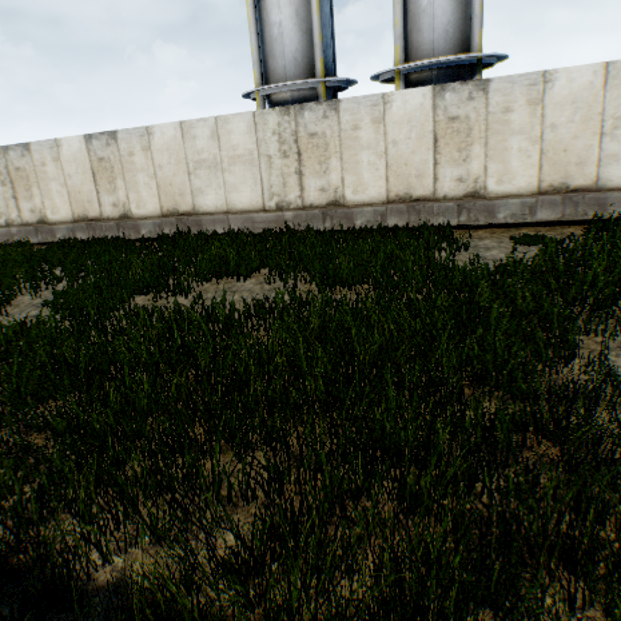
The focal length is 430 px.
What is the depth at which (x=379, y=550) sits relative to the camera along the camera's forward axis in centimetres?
286

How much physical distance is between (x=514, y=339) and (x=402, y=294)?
84.9 inches

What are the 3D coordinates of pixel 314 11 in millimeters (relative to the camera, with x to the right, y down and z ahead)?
(171, -11659, 15556)

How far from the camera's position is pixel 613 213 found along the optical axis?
1107 centimetres

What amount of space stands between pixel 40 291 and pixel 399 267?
817 centimetres

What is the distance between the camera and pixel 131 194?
44.7ft

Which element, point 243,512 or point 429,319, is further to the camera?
point 429,319

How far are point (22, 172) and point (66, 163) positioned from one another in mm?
2074

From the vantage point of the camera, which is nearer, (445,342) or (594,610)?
(594,610)

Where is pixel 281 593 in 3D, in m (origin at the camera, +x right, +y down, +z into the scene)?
(-0.17, 1.53, 2.51)

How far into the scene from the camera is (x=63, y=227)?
14672 millimetres

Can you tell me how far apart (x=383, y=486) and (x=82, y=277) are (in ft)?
30.1

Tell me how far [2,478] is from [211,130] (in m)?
11.0

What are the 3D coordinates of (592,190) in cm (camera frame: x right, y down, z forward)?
(688, -302, 1099)

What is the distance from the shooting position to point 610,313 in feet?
20.2

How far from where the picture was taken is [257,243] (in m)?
10.9

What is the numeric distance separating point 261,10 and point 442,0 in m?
7.08

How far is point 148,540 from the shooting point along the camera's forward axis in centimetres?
327

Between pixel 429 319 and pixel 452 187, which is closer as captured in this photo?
pixel 429 319

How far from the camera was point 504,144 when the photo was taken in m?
11.0

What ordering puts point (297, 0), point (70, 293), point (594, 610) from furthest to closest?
1. point (297, 0)
2. point (70, 293)
3. point (594, 610)

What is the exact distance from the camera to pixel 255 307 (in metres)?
6.99

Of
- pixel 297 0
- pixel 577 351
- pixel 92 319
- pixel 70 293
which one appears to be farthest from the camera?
pixel 297 0
